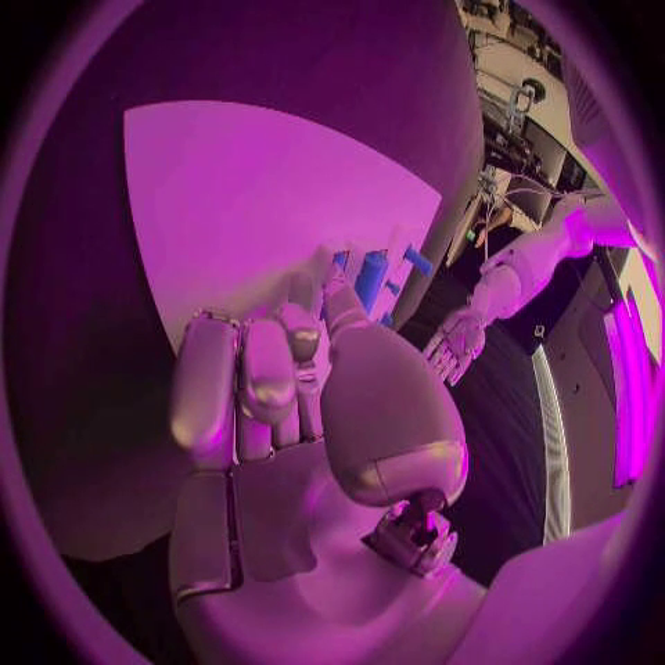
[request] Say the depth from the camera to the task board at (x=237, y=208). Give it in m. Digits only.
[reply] 0.076
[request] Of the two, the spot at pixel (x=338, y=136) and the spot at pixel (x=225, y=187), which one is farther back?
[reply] spot at pixel (x=338, y=136)
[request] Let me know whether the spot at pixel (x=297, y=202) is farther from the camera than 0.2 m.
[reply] no
